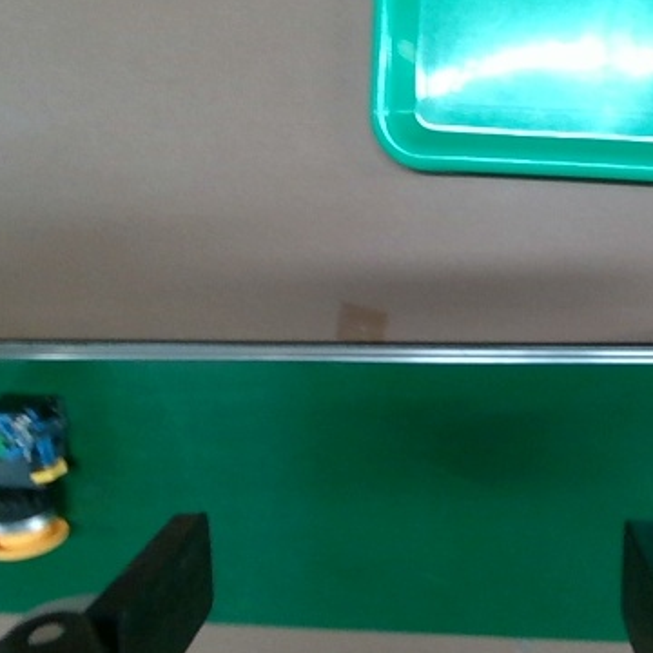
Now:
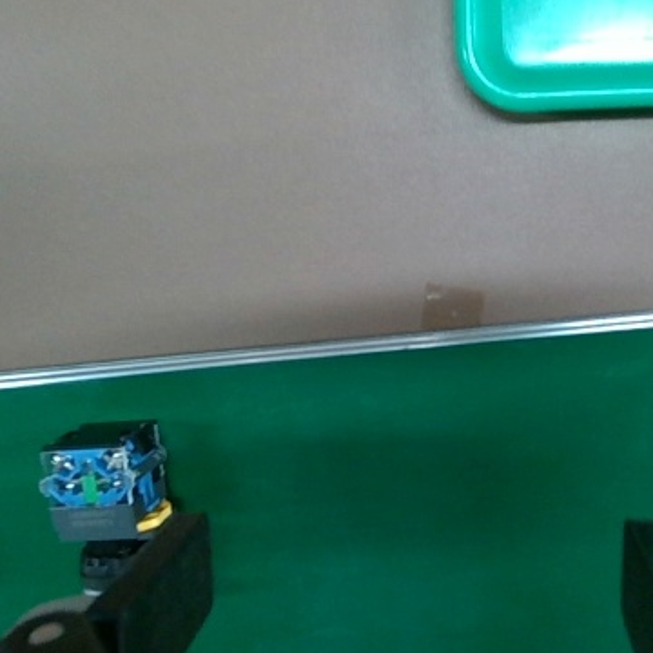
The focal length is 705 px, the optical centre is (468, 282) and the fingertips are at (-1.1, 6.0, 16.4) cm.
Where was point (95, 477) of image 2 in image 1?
[2, 437]
